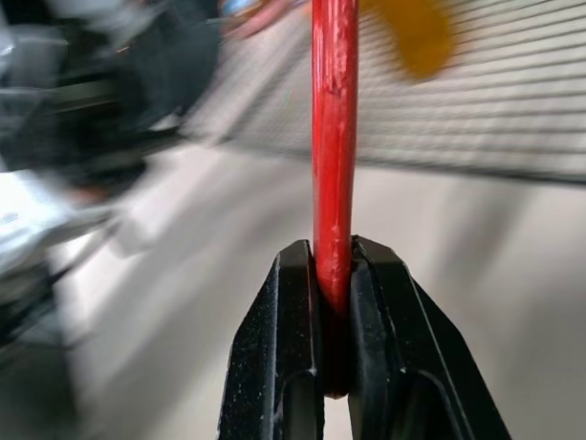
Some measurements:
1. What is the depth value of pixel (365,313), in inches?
Roughly 3 inches.
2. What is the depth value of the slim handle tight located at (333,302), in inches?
Roughly 3 inches.
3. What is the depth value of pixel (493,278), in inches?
Roughly 6 inches.
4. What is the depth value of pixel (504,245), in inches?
Roughly 6 inches.
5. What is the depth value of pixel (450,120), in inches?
Roughly 9 inches.
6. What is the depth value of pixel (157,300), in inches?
Roughly 12 inches.
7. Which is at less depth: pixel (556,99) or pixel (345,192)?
Pixel (345,192).
